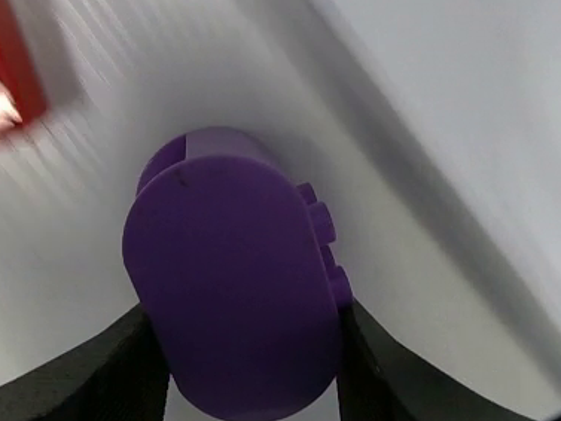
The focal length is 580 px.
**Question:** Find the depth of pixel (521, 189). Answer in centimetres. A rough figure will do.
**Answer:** Its depth is about 16 cm.

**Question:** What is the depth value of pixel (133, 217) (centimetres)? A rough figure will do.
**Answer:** The camera is 11 cm from pixel (133, 217).

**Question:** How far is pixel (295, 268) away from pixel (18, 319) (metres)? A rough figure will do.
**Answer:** Around 0.08 m.

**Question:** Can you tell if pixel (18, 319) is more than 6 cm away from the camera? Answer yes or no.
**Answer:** yes

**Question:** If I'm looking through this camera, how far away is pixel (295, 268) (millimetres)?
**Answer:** The camera is 118 mm from pixel (295, 268).

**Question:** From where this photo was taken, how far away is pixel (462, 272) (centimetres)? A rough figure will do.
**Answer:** The camera is 16 cm from pixel (462, 272).

